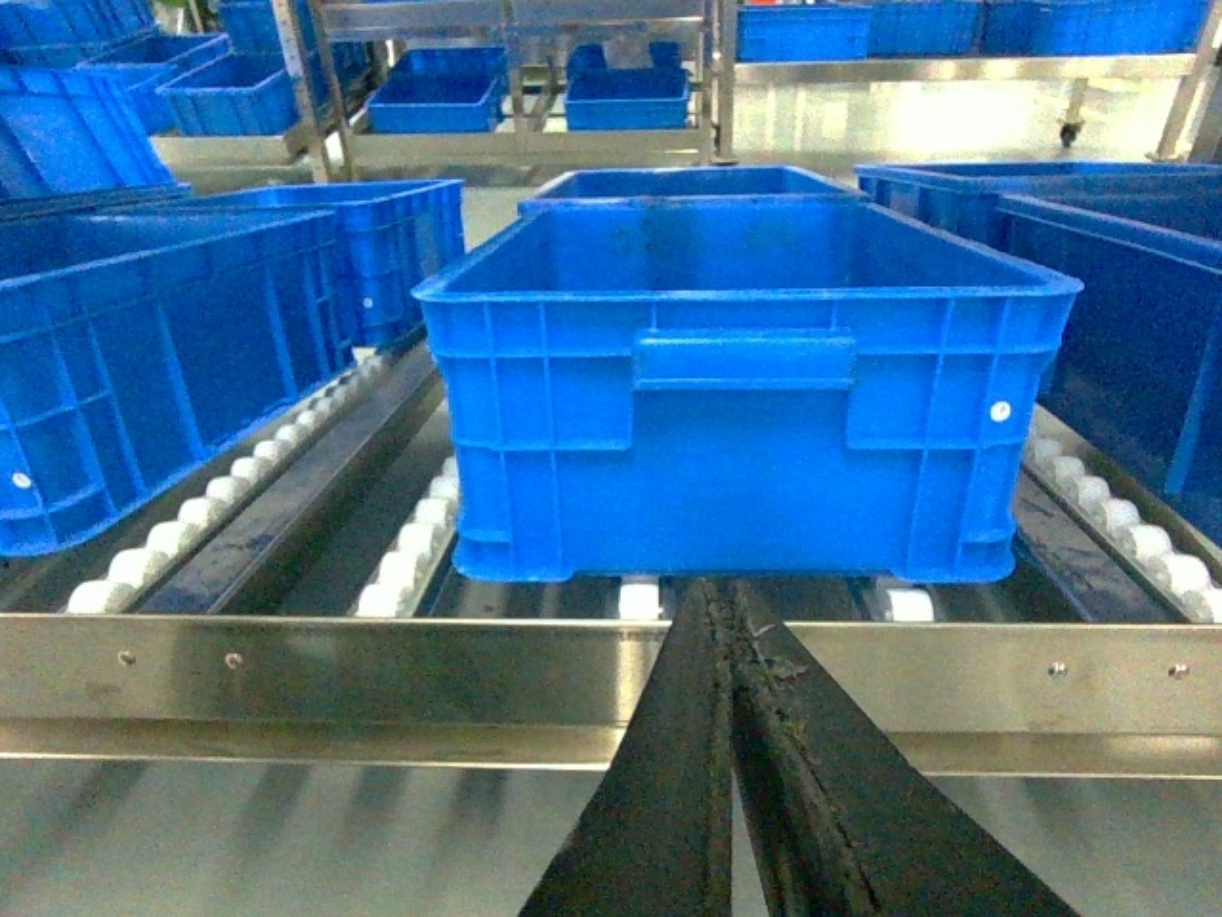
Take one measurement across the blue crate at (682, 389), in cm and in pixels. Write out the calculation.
Real size ≈ 29.3 cm
Opposite edges: (447, 389), (1035, 389)
Apparent size = 1035 - 447 = 588 px
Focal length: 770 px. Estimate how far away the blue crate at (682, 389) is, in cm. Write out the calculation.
Distance from the camera = focal length × real size / apparent size = 770 × 29.3 / 588 = 38.4 cm
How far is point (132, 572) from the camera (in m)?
0.47
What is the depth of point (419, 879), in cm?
65.2
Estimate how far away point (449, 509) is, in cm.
54.2
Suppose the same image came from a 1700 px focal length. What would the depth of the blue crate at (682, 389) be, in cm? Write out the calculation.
Distance from the camera = focal length × real size / apparent size = 1700 × 29.3 / 588 = 84.7 cm
